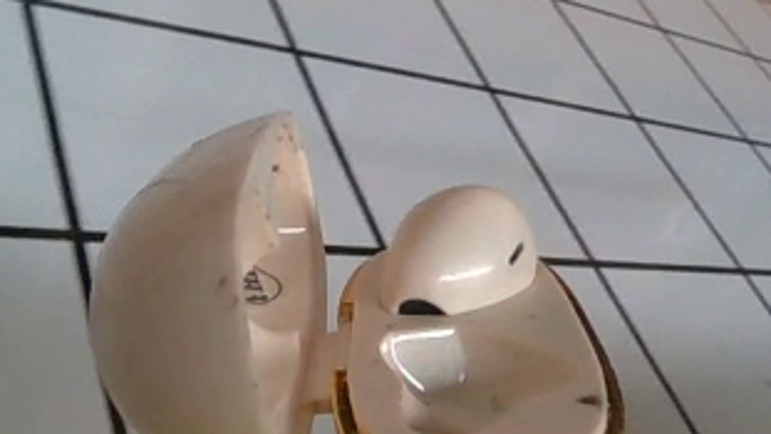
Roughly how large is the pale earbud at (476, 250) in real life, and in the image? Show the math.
Real size: about 1.5 cm
Opposite edges: (387, 250), (536, 250)
Size in the image = 536 - 387 = 149 px
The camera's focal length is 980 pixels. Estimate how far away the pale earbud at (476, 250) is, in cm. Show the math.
Depth = focal length * real size / size in the image = 980 * 1.5 / 149 = 9.9 cm
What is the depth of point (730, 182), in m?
0.510
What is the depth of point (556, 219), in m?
0.392
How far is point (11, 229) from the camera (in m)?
0.248
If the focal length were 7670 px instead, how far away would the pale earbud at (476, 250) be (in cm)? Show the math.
Depth = focal length * real size / size in the image = 7670 * 1.5 / 149 = 77.2 cm
